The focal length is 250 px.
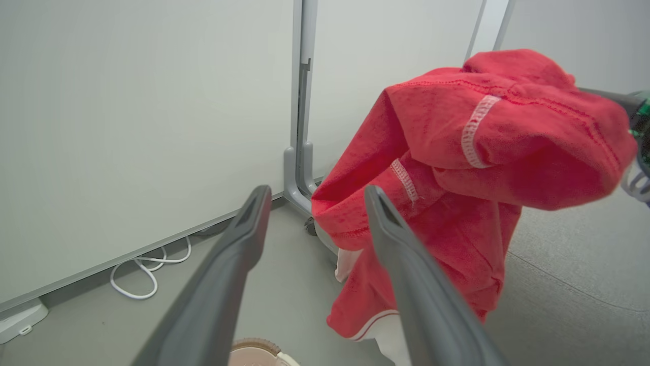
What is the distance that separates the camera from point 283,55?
64.4 cm

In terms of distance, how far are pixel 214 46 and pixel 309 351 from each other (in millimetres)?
671

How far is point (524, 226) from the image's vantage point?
342 millimetres

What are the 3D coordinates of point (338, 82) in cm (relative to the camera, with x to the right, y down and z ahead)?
(4.7, -30.3, 81.2)

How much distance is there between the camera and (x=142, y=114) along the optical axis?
1.589ft

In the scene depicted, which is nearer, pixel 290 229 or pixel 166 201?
pixel 166 201

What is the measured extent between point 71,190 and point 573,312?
2.652ft

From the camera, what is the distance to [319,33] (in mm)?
684

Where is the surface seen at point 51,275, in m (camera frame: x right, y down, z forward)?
(-0.567, 0.209, 0.479)

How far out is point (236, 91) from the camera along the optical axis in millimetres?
599

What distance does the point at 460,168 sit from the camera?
0.394 feet

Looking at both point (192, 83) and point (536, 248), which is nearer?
point (536, 248)

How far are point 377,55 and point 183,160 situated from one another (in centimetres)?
71.2

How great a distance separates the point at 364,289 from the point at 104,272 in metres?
0.710

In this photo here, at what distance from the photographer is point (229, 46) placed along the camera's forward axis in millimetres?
544

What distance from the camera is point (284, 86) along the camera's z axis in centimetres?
68.4

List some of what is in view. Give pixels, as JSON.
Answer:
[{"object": "jersey", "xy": [483, 153]}]

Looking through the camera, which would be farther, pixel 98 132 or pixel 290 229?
pixel 290 229
